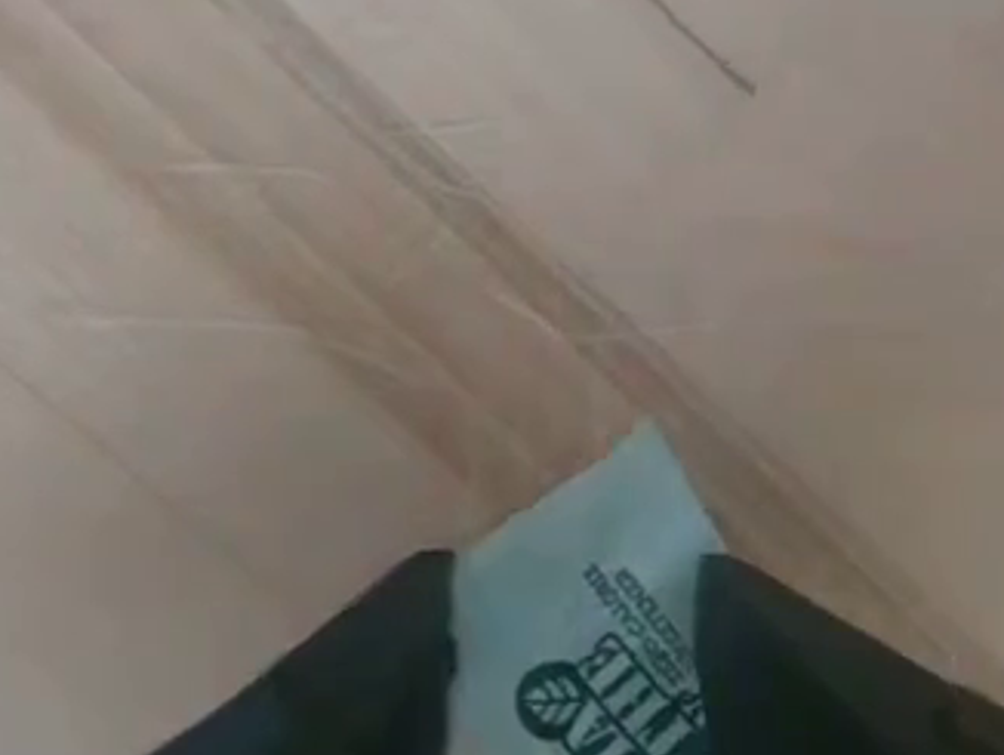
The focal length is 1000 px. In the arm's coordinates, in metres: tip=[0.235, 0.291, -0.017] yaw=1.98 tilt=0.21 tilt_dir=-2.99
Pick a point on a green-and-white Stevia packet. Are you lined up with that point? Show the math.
Green-and-white Stevia packet: at (577, 716)
Where the gripper would land: (579, 587)
Offset right in the picture ≈ -0.001 m
Offset up in the picture ≈ -0.014 m
Picture right, in the arm's axes = (cos(yaw), sin(yaw)) = (cos(1.98), sin(1.98)) = (-0.398, 0.917)
Picture up, in the arm's axes = (-sin(yaw), cos(yaw)) = (-0.917, -0.398)
Move = offset right × picture right + offset up × picture up = -0.001 × (-0.398, 0.917) + (-0.014) × (-0.917, -0.398) = (0.013, 0.005) m
New position = tip + move = (0.235, 0.291) + (0.013, 0.005) = (0.248, 0.296) m
Distance to move = √(0.013² + 0.005²) = 0.014 m
Lined up (within 0.02 m)? 0.014 < 0.02, so yes
